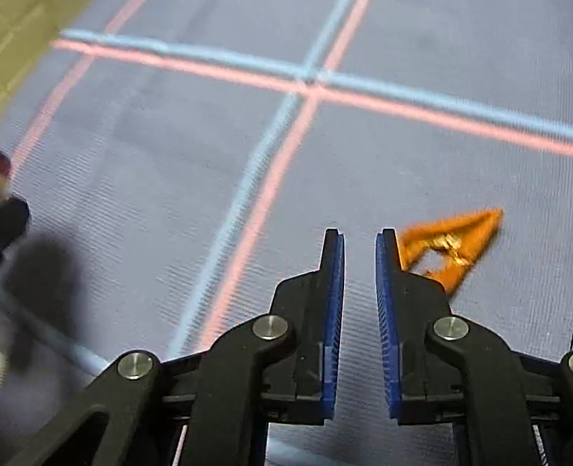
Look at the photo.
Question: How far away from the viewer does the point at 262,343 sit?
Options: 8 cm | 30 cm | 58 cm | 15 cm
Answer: 8 cm

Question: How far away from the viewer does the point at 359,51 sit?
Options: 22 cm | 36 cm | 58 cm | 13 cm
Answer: 22 cm

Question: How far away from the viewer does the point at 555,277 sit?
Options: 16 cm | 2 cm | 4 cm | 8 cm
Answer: 16 cm

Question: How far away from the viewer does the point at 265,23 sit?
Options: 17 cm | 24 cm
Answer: 24 cm

